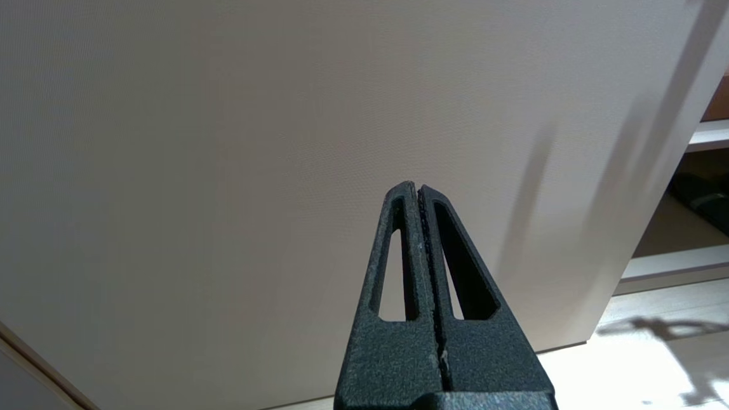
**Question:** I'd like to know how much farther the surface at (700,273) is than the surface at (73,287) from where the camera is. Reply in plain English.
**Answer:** 37.9 cm farther.

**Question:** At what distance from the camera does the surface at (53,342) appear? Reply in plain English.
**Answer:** It's 61.1 cm away.

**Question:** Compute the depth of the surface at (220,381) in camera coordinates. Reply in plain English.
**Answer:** Maybe 73.1 cm.

